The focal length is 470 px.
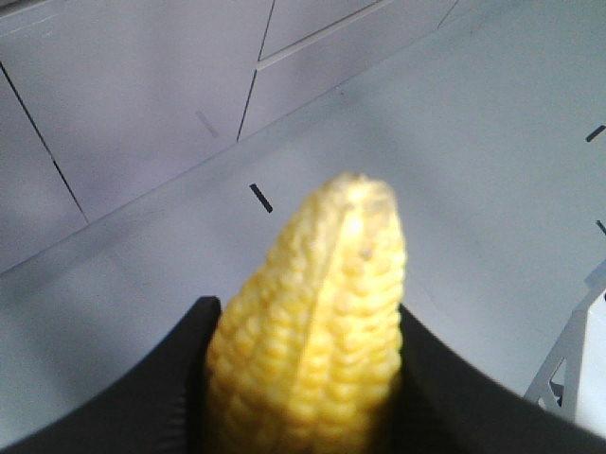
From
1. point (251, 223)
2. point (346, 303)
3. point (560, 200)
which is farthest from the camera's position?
point (560, 200)

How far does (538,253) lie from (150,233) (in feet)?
3.805

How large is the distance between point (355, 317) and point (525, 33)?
6.732ft

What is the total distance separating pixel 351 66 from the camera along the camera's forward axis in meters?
1.291

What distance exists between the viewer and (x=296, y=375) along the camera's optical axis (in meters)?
0.087

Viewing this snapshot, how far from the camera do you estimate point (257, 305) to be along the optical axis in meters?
0.089

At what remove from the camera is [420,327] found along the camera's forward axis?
9.6 cm

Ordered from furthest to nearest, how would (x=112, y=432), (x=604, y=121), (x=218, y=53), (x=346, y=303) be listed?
(x=604, y=121), (x=218, y=53), (x=346, y=303), (x=112, y=432)

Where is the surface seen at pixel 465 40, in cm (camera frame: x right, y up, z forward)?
(63.8, 59.6, 172.5)

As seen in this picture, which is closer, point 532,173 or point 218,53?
point 218,53

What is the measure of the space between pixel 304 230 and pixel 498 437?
0.044m

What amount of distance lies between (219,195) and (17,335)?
1.886ft

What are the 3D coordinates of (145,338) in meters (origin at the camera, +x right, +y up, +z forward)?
(-0.346, -0.322, 1.127)

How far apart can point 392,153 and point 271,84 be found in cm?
57.5

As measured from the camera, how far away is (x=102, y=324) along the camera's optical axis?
3.659ft

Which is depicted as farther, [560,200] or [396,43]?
[560,200]

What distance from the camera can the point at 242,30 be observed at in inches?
30.30

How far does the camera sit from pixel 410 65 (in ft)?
5.302

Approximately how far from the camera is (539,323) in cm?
138.1

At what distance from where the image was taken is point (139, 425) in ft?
0.216

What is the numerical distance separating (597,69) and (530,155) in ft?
1.919

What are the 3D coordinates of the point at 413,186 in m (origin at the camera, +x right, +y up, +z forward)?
(0.378, 0.052, 1.443)

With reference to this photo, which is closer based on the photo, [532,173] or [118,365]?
[118,365]
